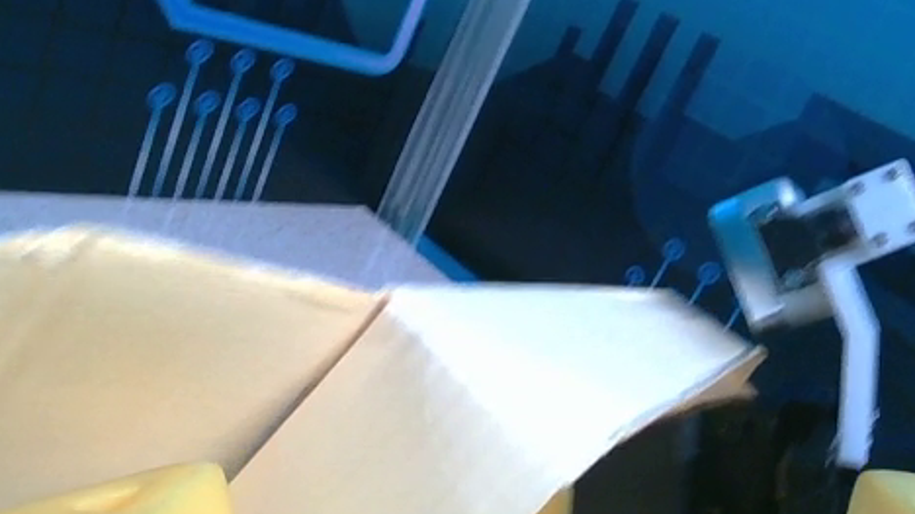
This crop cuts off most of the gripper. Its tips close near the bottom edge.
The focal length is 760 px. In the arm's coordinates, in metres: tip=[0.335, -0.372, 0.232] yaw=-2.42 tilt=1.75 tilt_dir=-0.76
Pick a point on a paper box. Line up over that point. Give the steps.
Paper box: at (403, 434)
Where the gripper would land: (538, 509)
Gap right in the picture: about -0.018 m
Gap up in the picture: about 0.008 m
Picture right, in the arm's axes = (cos(yaw), sin(yaw)) = (cos(-2.42), sin(-2.42)) = (-0.751, -0.661)
Picture up, in the arm's axes = (-sin(yaw), cos(yaw)) = (0.661, -0.751)
Move = gap right * picture right + gap up * picture up = -0.018 * (-0.751, -0.661) + 0.008 * (0.661, -0.751) = (0.019, 0.006) m
Target = tip + move = (0.335, -0.372) + (0.019, 0.006) = (0.354, -0.366) m
Distance to move = sqrt(0.019^2 + 0.006^2) = 0.01992 m
Lined up already (within 0.02 m)? 0.01992 < 0.02, so yes
